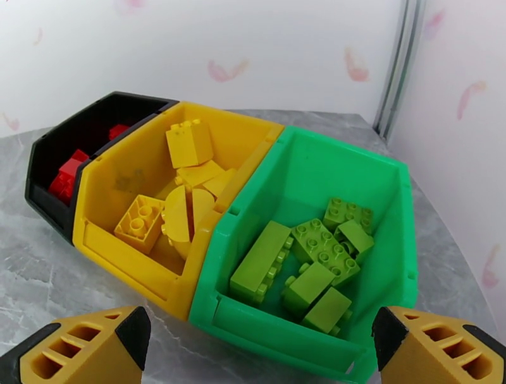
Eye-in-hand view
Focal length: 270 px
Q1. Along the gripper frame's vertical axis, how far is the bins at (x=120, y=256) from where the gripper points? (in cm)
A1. 3.0 down

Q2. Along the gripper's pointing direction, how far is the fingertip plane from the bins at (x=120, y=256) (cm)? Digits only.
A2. 6.9

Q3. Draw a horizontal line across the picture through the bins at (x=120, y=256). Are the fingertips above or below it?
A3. below

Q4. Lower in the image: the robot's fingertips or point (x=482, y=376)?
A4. point (x=482, y=376)

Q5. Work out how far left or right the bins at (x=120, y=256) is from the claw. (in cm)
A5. 10.0 to the left

